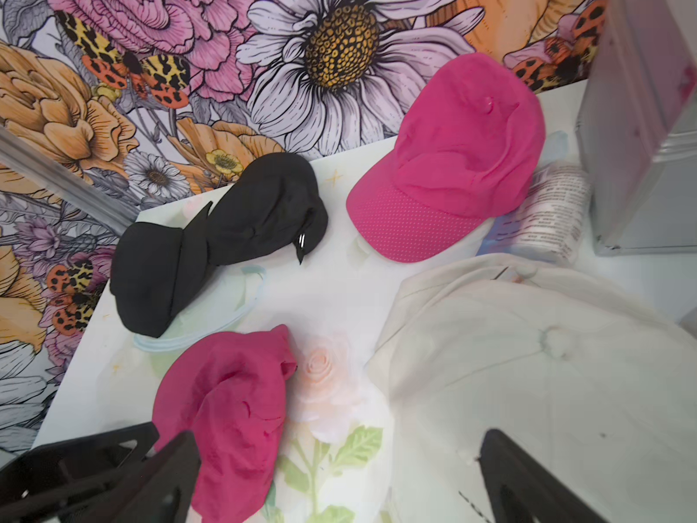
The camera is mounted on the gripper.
- Order the spot at (497, 127) and the spot at (374, 271) by distance to the camera: which is closest? Reply in plain English.
- The nearer one is the spot at (497, 127).
- Which is farther out, the spot at (447, 252) or the spot at (95, 120)? Reply in plain English.
- the spot at (95, 120)
- Estimate the camera's range to the spot at (589, 202). Measure in centimeters. Reply in plain English.
- 27.6 cm, roughly.
- what is distance between the spot at (447, 252) and the spot at (497, 127)
Measure in centimeters. Reply in plain English.
- About 12.5 cm apart.
- I need to know which of the spot at (556, 347) and the spot at (143, 200) is farther from the camera. Reply in plain English.
- The spot at (143, 200) is farther.
